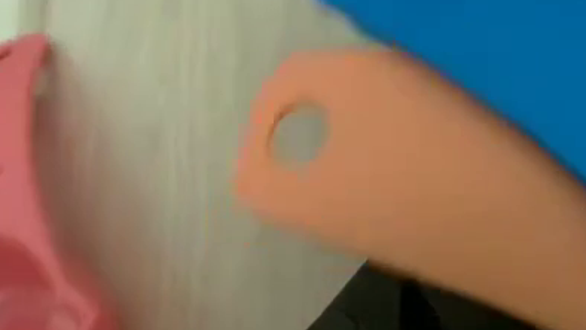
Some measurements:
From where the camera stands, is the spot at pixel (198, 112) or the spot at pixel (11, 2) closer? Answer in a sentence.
That would be the spot at pixel (198, 112).
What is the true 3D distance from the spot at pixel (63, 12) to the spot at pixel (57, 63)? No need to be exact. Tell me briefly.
18 millimeters or so.
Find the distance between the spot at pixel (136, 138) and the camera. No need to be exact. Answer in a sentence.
It's roughly 145 millimeters from the lens.
